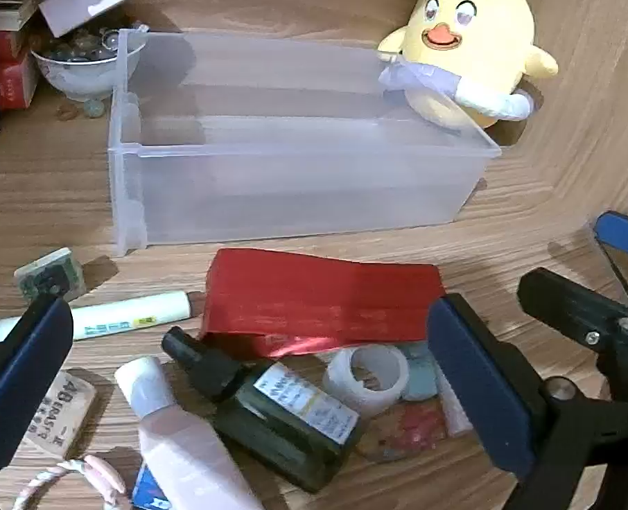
> From where this photo was taken, how far away is the spot at pixel <455, 189>?
a) 57.1 centimeters b) 30.0 centimeters
b
> From where this photo was taken, how far away is the spot at pixel <126, 234>?
a) 22.3 centimeters b) 43.8 centimeters
a
> From where this photo was taken, how far away is the spot at pixel <194, 285>?
a) 10.9 centimeters b) 23.5 centimeters c) 50.6 centimeters
b
> From where this photo was taken, how far away is the spot at pixel <335, 36>?
a) 29.8 centimeters b) 44.7 centimeters c) 100.7 centimeters d) 67.1 centimeters
b
> From where this photo was taken, how far away is the spot at pixel <544, 208>?
a) 39.3 centimeters b) 58.4 centimeters c) 86.6 centimeters
a
